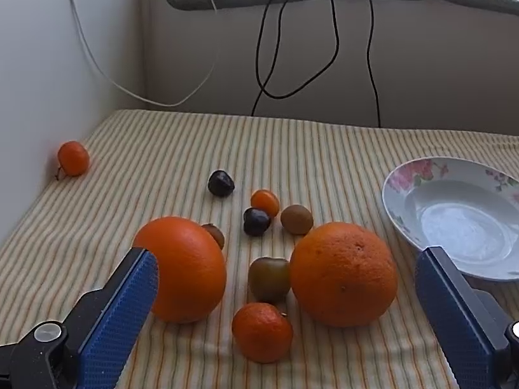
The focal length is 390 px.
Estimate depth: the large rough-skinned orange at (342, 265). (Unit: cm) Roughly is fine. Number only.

23

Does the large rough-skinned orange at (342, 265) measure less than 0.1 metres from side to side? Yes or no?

yes

